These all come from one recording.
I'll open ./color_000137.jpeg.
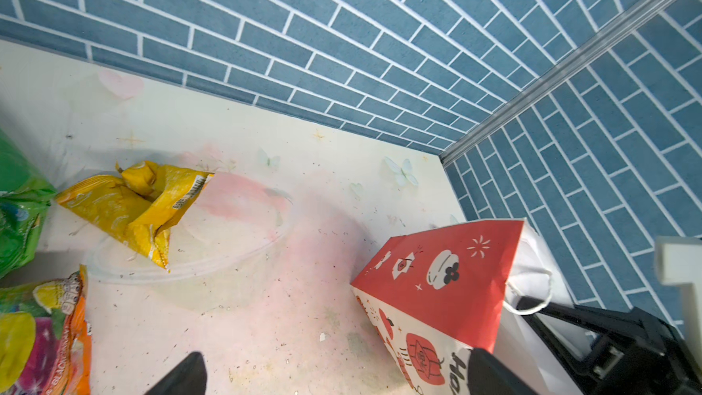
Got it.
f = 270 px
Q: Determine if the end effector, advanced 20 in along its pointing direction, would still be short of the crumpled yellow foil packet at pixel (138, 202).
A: No
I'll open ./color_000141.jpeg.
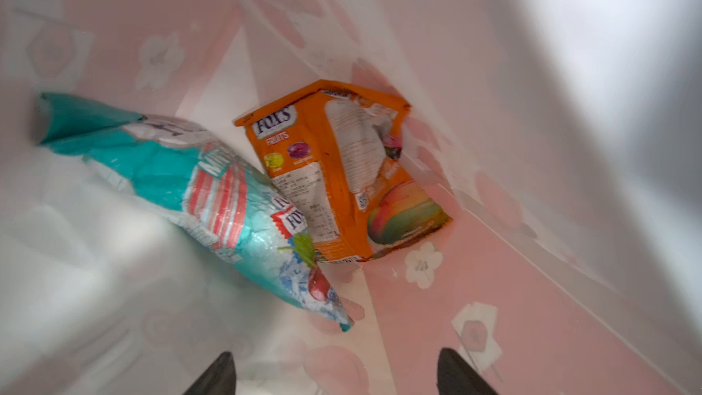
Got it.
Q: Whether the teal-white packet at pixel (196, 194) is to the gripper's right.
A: No
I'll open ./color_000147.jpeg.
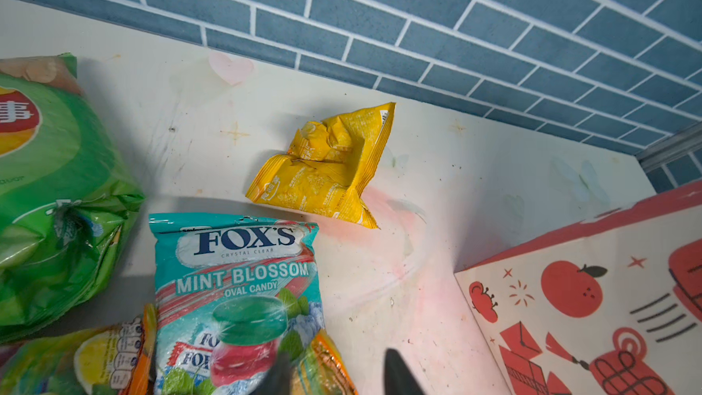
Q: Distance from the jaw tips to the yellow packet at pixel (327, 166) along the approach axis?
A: 6.8 in
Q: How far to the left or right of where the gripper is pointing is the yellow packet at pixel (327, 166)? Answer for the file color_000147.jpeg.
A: 0.2 in to the left
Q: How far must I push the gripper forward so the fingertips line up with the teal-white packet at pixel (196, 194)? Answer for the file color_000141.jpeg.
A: 2.7 in
